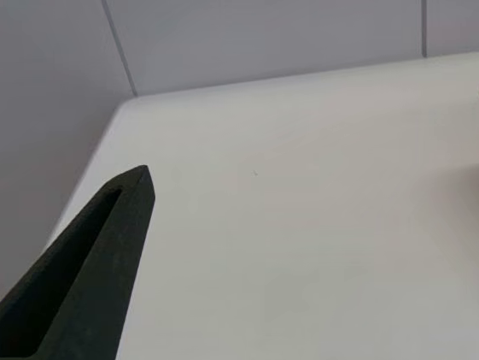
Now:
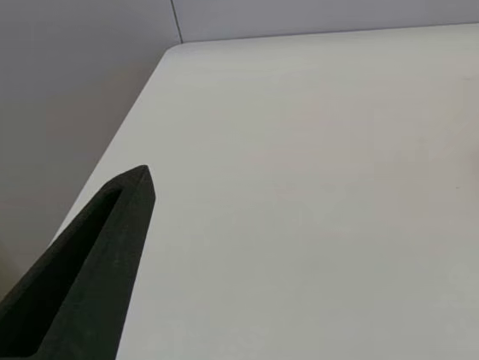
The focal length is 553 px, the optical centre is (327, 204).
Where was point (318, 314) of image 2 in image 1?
[283, 356]
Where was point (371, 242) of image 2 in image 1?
[331, 281]
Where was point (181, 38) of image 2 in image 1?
[134, 92]
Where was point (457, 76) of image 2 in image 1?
[402, 112]
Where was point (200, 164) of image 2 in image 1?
[160, 217]
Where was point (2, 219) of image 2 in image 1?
out of view
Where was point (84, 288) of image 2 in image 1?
on the gripper
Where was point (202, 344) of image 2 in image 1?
out of view
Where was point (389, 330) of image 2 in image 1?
out of view
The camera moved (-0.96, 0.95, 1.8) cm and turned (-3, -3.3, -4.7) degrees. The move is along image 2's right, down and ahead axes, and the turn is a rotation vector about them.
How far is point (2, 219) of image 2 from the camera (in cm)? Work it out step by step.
Same point in image 1: out of view, so can't triangulate
Depth by eye ≈ 94.3 cm
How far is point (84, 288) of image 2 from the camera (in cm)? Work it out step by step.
Same point in image 1: it moves with the camera, so can't triangulate
Depth by eye ≈ 8.4 cm
